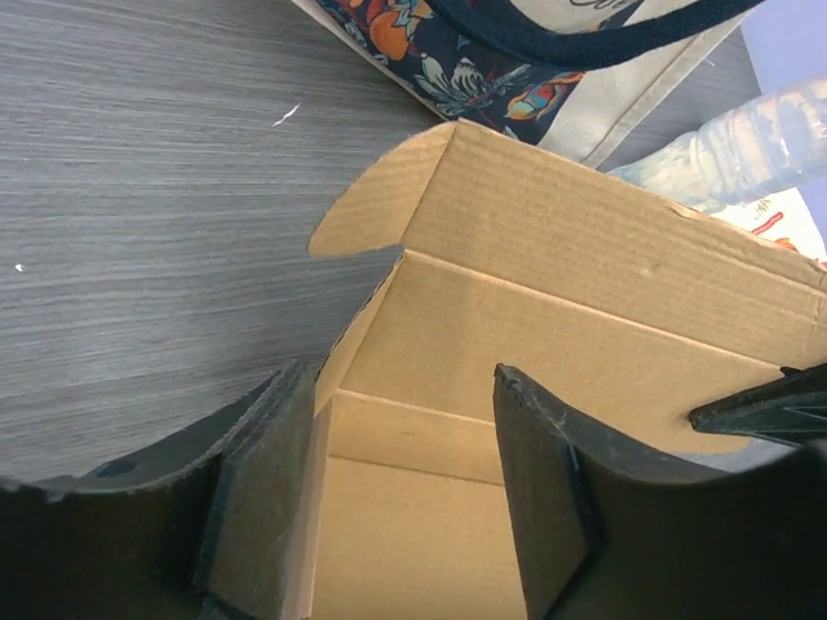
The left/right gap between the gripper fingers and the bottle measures 0.224 meters to the right.
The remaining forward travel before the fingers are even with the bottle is 0.201 meters.
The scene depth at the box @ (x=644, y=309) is 0.189 meters.
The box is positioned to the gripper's right.
